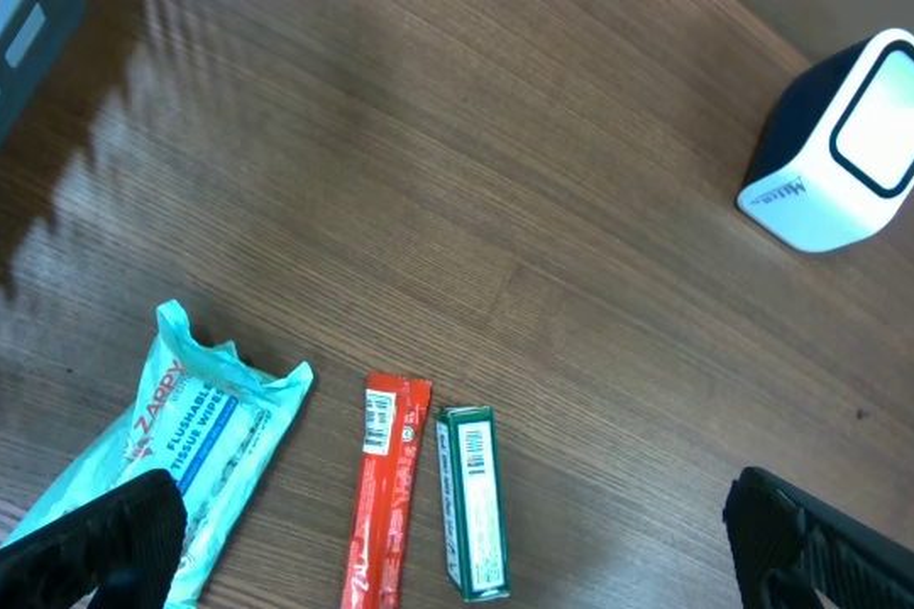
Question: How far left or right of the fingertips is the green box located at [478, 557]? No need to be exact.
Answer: right by 1 centimetre

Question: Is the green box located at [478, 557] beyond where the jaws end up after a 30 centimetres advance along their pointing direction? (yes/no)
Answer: no

